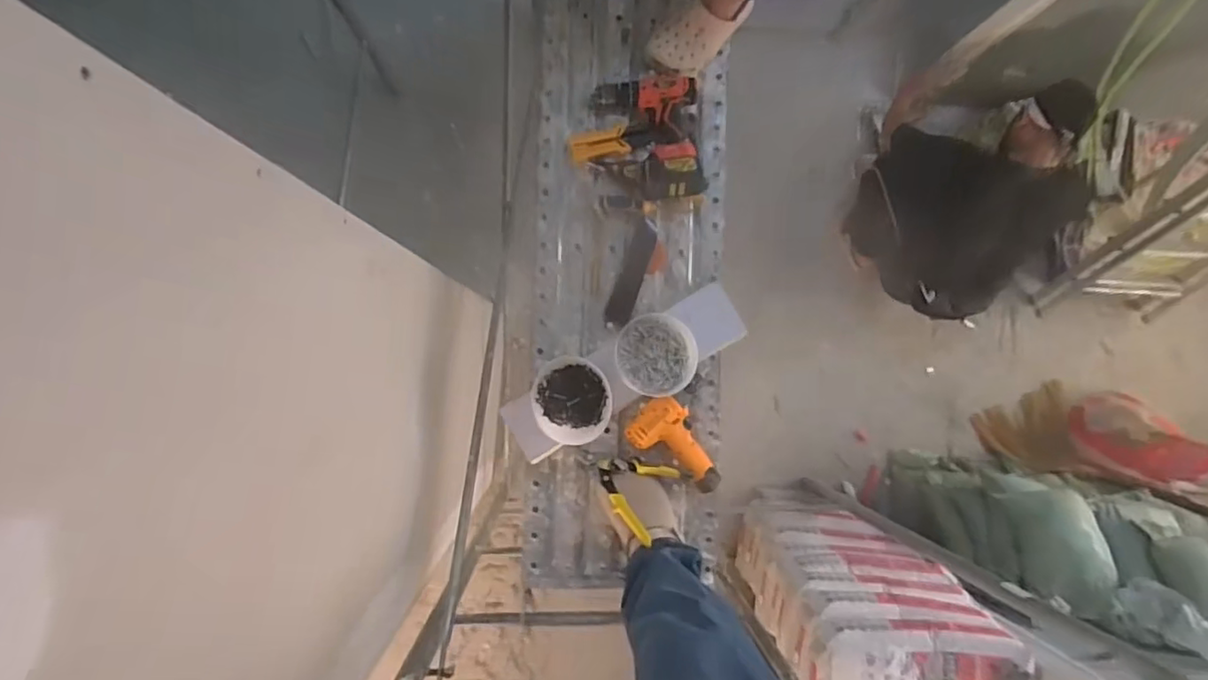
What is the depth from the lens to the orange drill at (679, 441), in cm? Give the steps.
Edge pixels: (627, 420), (720, 479)
Actual size across the line of sight ≈ 21.0 cm
Size in the image = √((720 - 627)² + (479 - 420)²) = 110 px
Focal length ≈ 620 px
Depth = focal length · actual size / size in the image = 620 · 21.0 / 110 = 118.4 cm
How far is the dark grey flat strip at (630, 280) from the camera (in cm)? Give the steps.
Edge pixels: (650, 221), (613, 327)
Actual size across the line of sight ≈ 21.6 cm
Size in the image = √((650 - 613)² + (327 - 221)²) = 112 px
Depth = focal length · actual size / size in the image = 620 · 21.6 / 112 = 119.6 cm
